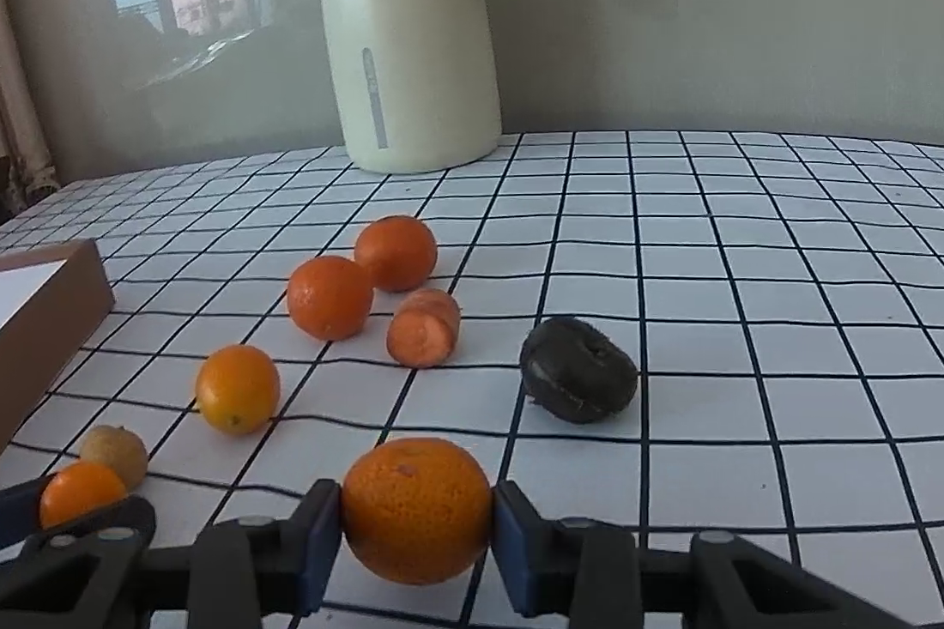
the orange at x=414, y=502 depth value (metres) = 0.12
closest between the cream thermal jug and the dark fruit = dark fruit
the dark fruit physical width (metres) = 0.04
